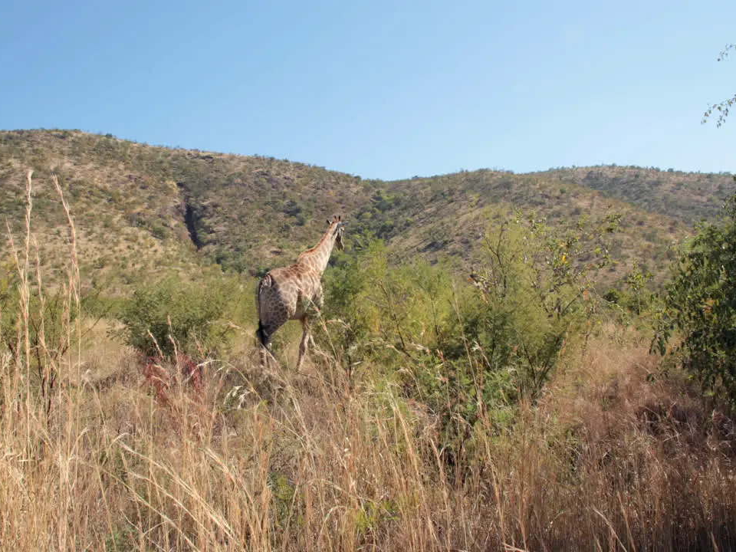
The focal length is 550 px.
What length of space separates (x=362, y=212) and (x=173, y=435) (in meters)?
41.2

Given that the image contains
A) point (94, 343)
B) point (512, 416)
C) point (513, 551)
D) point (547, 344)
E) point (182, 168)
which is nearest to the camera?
point (513, 551)

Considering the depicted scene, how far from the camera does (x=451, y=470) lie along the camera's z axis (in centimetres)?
352

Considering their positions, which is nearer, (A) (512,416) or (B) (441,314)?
(A) (512,416)

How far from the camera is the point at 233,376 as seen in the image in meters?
7.90

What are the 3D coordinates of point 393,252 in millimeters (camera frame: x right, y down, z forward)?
(392, -366, 8606)

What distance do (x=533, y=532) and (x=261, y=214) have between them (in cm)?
4107

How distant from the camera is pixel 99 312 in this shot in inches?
395

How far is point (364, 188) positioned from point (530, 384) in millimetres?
45549

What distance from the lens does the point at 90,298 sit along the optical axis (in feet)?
30.5

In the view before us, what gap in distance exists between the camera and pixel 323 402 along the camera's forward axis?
402 centimetres

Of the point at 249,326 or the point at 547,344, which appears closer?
the point at 547,344

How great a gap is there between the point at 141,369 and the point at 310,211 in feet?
116

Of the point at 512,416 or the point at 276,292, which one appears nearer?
the point at 512,416

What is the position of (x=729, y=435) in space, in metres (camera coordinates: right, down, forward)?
(2.66, 1.18, 4.24)

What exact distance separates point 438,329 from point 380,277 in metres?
1.24

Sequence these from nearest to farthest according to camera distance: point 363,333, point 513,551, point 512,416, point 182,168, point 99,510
point 513,551 < point 99,510 < point 512,416 < point 363,333 < point 182,168

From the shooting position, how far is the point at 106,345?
36.4ft

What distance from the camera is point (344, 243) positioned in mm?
10172

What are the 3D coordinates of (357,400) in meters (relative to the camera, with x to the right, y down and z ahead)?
(-0.06, 0.66, 2.92)

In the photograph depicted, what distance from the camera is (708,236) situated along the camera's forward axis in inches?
157

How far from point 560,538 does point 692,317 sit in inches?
99.1

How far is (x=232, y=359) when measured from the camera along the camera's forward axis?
28.9ft
